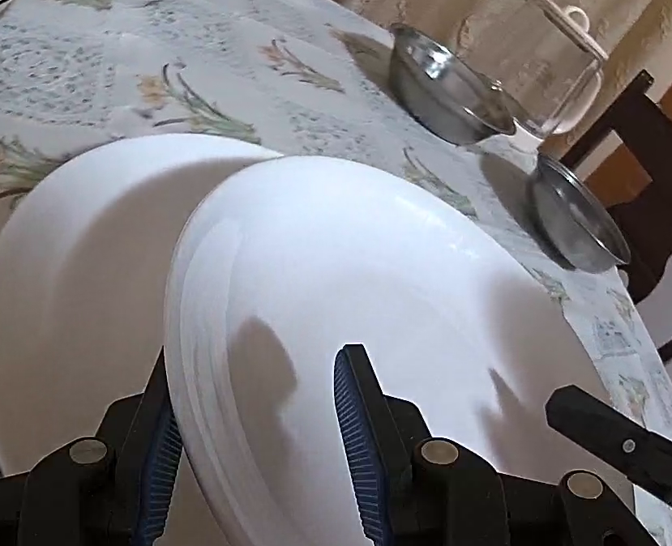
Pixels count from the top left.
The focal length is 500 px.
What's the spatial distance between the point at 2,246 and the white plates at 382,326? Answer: about 135 mm
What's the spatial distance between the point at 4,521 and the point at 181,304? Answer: about 61 mm
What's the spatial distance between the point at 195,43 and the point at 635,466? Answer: about 354 mm
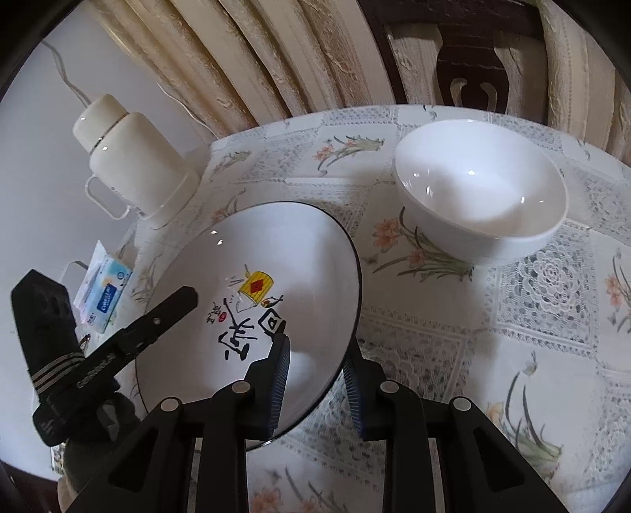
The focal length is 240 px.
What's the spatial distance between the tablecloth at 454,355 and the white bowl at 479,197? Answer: about 124 mm
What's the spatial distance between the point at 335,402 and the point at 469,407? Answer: about 85 mm
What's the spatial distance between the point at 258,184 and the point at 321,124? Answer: about 118 mm
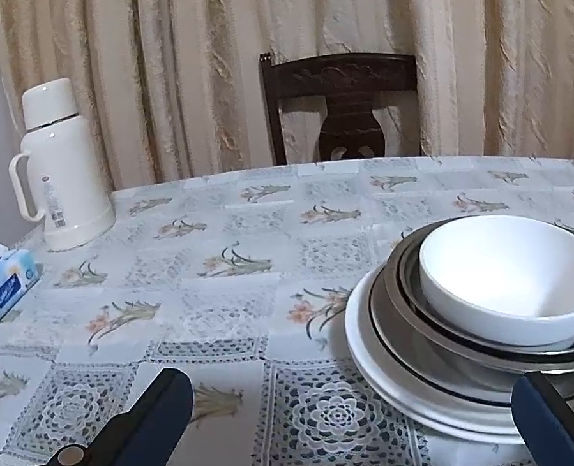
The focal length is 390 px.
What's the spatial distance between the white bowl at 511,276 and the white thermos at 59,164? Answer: about 560 mm
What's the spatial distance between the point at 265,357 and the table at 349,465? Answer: about 109 mm
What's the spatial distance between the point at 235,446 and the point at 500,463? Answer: about 155 mm
